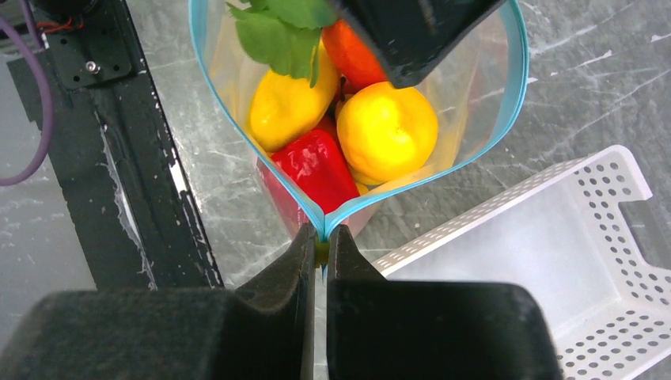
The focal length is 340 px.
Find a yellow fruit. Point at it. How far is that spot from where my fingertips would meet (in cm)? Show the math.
Where the fingertips would meet: at (328, 231), depth: about 14.9 cm
Yellow fruit: at (388, 120), depth: about 23.5 cm
Ahead = object depth - fingertip depth = 23.5 - 14.9 = 8.6 cm
Right of the fingertips: about 3.8 cm
Down from the fingertips: about -6.5 cm
Total distance = sqrt(ahead^2 + right^2 + down^2) = sqrt(8.6^2 + 3.8^2 + (-6.5)^2) = 11.4 cm
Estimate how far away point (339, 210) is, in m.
0.145
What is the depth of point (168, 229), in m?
0.361
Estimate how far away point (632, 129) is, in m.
0.436
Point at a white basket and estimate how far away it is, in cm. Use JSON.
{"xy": [544, 239], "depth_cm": 41.1}
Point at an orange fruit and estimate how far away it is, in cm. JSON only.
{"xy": [355, 61], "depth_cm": 23.6}
